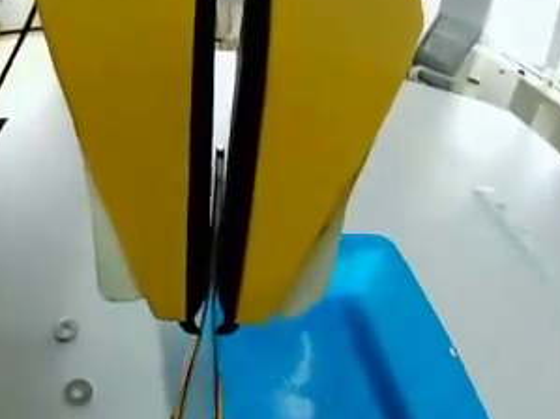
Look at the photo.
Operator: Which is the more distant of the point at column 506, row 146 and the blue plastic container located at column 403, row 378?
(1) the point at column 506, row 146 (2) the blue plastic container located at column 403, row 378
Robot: 1
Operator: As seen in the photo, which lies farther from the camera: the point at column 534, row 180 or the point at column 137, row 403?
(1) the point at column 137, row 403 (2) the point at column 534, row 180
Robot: 2
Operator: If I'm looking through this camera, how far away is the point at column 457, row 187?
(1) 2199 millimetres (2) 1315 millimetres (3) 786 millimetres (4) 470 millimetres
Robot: 4
